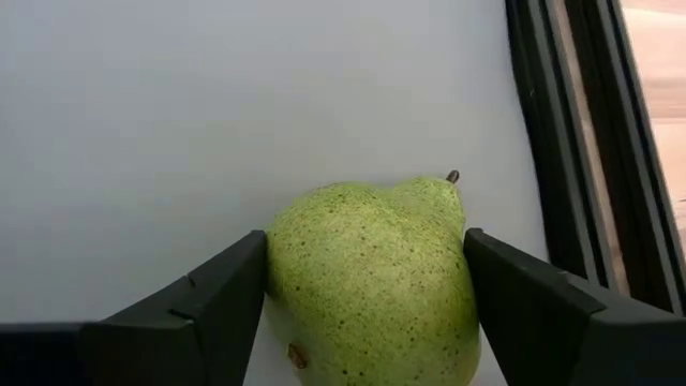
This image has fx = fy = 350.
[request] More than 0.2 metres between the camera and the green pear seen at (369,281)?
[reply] no
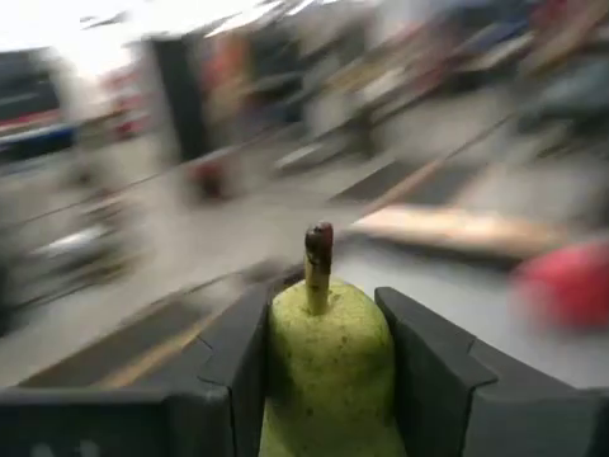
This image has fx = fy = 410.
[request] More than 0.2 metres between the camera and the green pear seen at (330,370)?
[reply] no
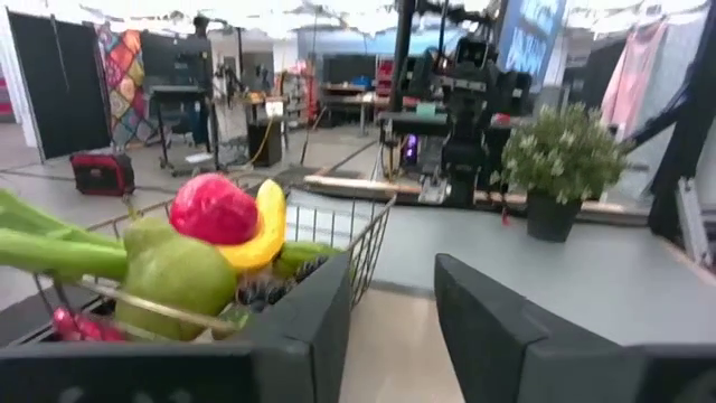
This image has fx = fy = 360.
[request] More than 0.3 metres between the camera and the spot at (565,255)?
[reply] yes
